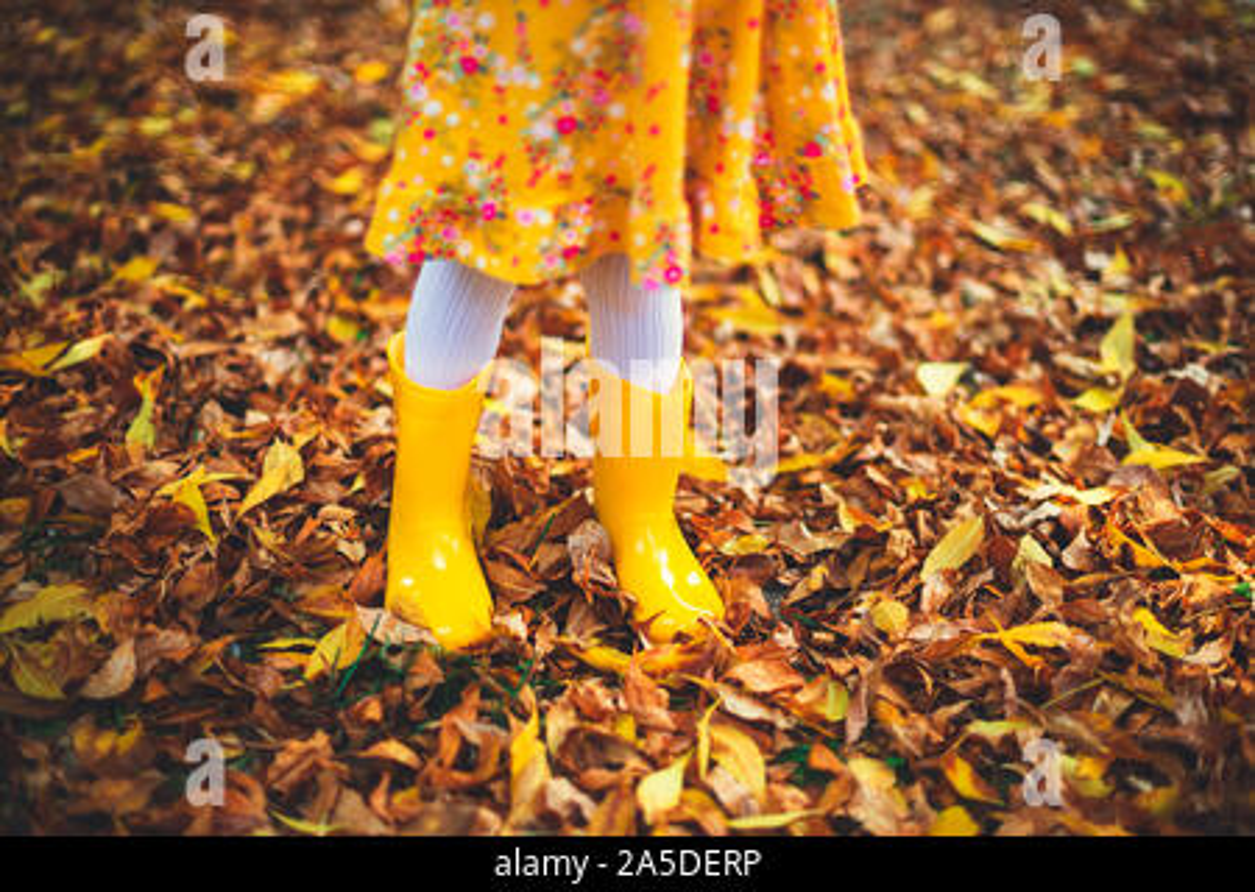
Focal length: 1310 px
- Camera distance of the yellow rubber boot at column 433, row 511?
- 92.6 centimetres or so.
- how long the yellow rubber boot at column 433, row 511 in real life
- Around 21.9 centimetres long.
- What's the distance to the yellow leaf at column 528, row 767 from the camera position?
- It's roughly 82.3 centimetres from the lens.
